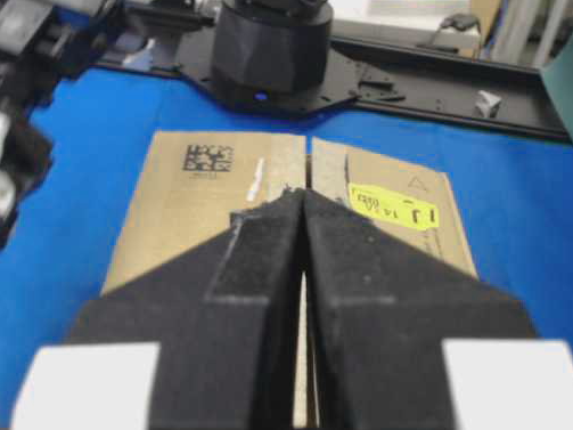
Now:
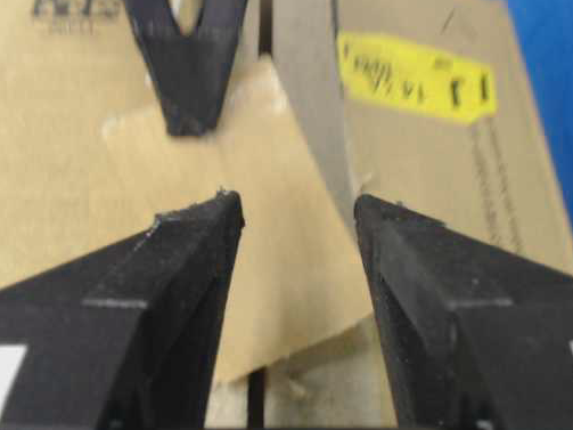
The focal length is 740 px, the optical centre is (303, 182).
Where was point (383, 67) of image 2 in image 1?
[373, 201]
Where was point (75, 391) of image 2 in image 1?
on the gripper
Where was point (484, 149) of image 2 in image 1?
[431, 242]
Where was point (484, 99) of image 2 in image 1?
[432, 221]
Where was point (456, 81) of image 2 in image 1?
[415, 211]
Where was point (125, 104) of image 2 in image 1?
[236, 210]
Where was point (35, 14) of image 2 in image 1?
[185, 168]
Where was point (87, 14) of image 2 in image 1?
[212, 169]
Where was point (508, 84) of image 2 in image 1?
[446, 214]
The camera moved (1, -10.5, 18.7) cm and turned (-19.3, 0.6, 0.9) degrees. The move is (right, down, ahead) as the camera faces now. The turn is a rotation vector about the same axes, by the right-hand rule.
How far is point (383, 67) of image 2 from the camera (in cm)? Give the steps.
In image 1: (373, 201)
Lens distortion: small
Without the rotation = (373, 201) rotated by (19.3, -0.6, -0.9) degrees = (367, -57)
Parallax in y = -57 − 67 = -124 px
Pixels from centre = -57 − 182 = -239 px
Depth = (focal length × move down − pixels from centre × move ahead) / parallax = (740 × (-10.5) − (-239) × 18.7) / (-124) = (-7770 − (-4469.3)) / (-124) = -3300.7 / (-124) = 26.6 cm
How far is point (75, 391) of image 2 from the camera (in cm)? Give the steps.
In image 1: it moves with the camera, so can't triangulate
Depth ≈ 7.8 cm
